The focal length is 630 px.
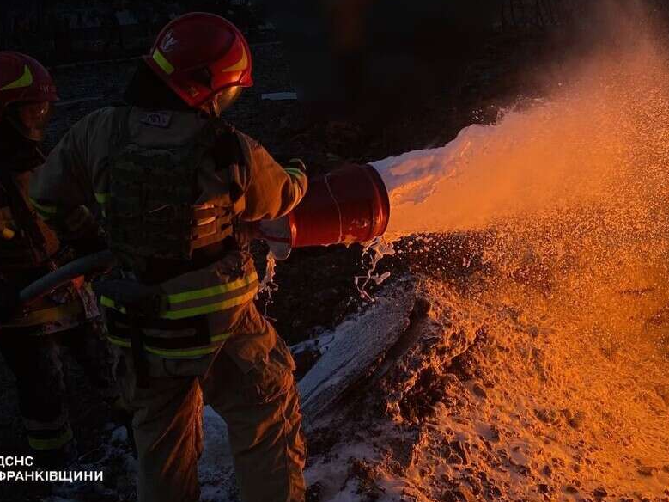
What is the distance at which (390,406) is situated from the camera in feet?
10.3

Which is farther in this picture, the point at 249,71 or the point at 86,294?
the point at 86,294

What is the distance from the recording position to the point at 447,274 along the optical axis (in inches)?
167

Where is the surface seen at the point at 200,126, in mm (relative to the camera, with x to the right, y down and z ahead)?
(-441, -408, 2067)

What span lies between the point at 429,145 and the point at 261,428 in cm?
485

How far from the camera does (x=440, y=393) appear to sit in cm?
331

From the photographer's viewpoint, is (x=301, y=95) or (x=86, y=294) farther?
(x=301, y=95)

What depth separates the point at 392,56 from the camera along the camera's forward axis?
18.3 feet

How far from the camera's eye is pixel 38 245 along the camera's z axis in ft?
10.3

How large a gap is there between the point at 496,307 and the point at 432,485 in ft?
5.17

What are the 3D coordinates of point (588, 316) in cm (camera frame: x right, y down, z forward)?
(189, 49, 470)

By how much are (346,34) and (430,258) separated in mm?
2299

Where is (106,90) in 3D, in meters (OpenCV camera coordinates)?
(-4.36, -3.05, 11.97)

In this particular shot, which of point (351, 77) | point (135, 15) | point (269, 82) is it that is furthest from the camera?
point (135, 15)

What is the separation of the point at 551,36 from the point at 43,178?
338 inches

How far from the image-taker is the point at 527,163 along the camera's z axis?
409 centimetres

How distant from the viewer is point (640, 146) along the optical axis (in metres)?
4.92

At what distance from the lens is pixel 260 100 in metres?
10.5

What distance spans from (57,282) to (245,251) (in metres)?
0.86

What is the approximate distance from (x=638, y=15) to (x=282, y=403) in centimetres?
837

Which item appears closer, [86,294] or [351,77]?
[86,294]

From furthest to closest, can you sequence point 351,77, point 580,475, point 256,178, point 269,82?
point 269,82 > point 351,77 > point 580,475 > point 256,178

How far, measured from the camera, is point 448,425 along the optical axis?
3135 mm
